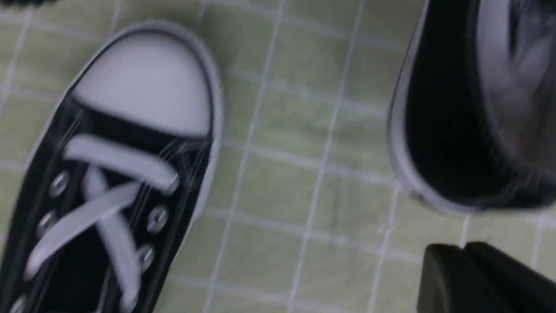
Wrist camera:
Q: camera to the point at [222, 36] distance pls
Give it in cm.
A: 29.8 centimeters.
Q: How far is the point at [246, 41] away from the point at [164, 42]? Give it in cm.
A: 6.5 centimeters.
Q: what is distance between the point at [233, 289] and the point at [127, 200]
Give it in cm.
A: 9.7 centimeters.
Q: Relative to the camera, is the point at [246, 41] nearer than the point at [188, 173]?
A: No.
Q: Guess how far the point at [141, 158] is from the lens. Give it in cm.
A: 22.8 centimeters.
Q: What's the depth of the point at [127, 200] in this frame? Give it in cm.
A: 22.2 centimeters.
